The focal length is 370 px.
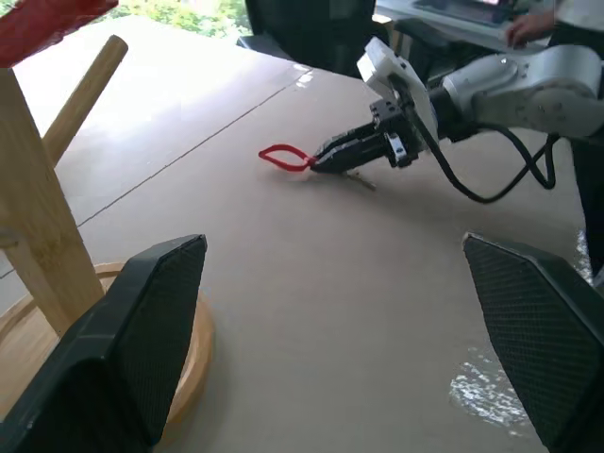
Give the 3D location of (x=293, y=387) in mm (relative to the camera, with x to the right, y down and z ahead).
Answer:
(-5, 91, 210)

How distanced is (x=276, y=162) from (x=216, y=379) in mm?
230

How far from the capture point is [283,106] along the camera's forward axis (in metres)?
0.51

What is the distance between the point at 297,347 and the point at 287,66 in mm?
534

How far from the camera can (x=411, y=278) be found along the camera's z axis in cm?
28.4

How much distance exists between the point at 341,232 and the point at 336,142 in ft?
0.32

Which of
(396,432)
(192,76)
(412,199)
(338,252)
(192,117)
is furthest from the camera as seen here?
(192,76)

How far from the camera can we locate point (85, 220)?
299 mm

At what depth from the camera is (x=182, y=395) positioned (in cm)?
19.4

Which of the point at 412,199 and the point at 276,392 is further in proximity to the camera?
the point at 412,199

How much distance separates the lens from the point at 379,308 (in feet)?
0.85

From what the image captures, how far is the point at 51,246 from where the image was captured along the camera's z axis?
14.9cm

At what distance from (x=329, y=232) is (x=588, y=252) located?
0.23 m

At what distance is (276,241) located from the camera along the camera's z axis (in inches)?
11.92

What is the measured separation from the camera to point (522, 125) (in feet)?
0.99

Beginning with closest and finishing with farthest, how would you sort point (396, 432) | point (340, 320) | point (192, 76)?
point (396, 432), point (340, 320), point (192, 76)

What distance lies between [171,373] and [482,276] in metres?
0.07

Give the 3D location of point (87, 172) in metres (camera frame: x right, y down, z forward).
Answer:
(-0.203, -0.053, 0.349)

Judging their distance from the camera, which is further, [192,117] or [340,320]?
[192,117]

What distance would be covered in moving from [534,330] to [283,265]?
0.22m

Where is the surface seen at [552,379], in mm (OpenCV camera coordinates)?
(45, 27, 66)

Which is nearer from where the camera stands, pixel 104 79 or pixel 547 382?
pixel 547 382

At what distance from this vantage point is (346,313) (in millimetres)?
254
